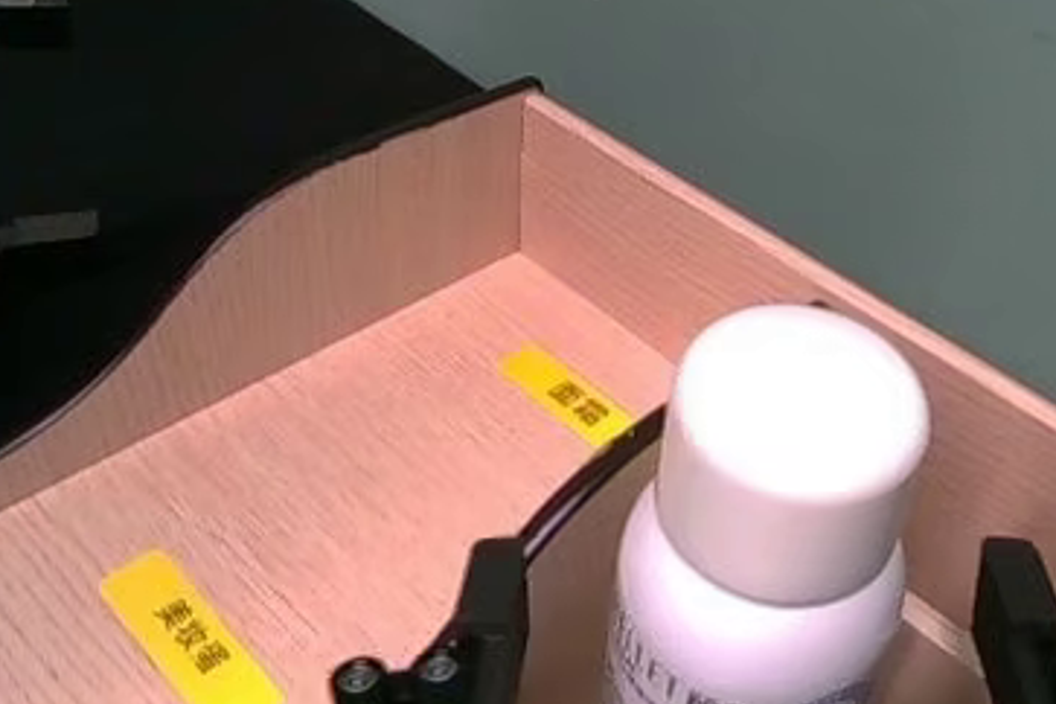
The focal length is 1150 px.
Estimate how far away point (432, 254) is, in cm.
31.3
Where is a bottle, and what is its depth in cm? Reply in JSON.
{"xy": [760, 574], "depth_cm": 15.1}
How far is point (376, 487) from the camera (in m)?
0.265
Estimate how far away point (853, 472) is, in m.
0.144
